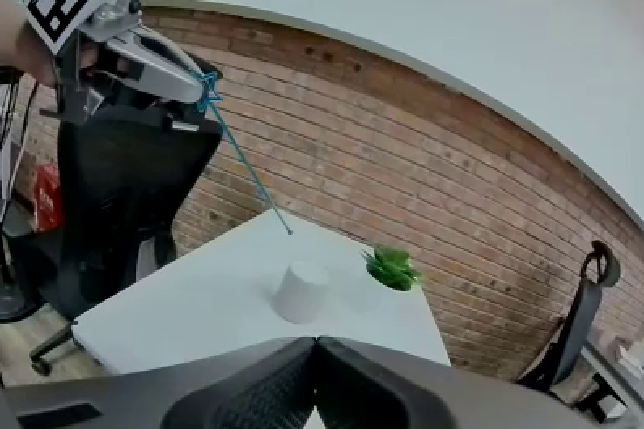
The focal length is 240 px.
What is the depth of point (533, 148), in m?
0.813
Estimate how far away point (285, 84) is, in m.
0.881
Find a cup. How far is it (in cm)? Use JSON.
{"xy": [305, 290], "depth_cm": 40.4}
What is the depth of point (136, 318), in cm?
29.9
